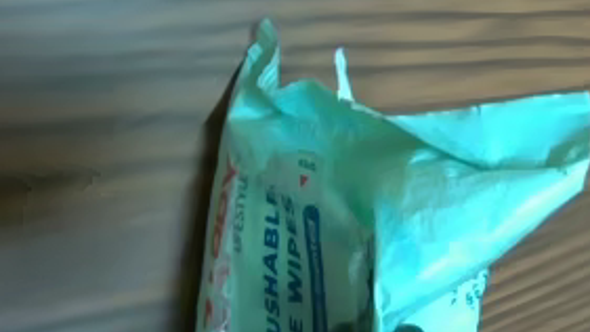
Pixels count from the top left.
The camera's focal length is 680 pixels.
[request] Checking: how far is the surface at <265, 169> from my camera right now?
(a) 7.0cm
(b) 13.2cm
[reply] b
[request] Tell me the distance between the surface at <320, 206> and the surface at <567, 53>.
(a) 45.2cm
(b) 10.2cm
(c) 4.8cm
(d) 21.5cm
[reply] b
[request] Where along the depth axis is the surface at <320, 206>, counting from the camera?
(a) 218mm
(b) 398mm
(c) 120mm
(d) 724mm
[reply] c
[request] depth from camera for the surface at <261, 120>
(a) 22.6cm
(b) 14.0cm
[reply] b
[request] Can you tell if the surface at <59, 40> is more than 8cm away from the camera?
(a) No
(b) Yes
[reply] b
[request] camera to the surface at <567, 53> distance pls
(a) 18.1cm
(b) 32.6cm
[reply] a
